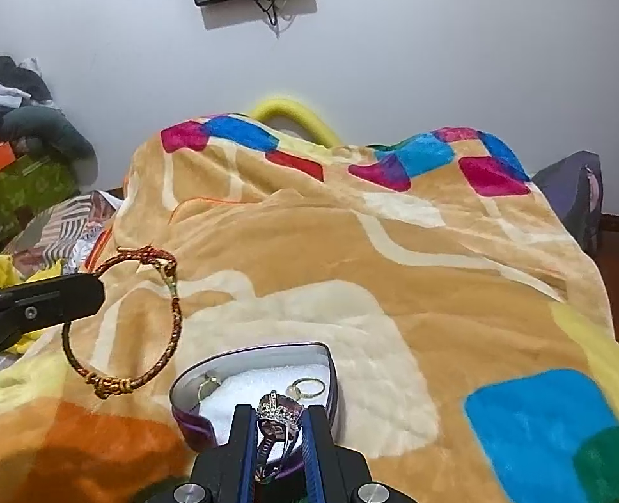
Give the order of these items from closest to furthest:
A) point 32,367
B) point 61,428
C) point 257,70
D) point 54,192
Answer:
point 61,428
point 32,367
point 257,70
point 54,192

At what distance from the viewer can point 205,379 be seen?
9.23 inches

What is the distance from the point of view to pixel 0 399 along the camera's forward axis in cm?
21.9

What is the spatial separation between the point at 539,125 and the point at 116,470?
5.334 ft

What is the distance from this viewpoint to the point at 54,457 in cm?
16.8

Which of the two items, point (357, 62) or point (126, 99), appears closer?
point (357, 62)

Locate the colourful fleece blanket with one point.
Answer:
(446, 308)

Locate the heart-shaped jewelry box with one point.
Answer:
[193,413]

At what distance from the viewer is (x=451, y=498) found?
157mm

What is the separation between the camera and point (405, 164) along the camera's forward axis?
729 mm

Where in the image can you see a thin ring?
(309,388)

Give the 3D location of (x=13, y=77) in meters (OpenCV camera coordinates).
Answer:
(-1.308, -0.889, 1.315)

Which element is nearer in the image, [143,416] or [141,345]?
[143,416]

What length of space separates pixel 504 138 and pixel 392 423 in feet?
4.778

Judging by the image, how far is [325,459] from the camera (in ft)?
0.276

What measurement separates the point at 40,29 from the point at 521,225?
1.957 metres

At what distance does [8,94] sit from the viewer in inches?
50.02

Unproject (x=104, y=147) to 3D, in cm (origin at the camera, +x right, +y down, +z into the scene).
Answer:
(-92.0, -51.6, 161.0)

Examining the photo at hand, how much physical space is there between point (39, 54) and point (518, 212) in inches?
76.48

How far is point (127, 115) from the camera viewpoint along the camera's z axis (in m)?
1.517
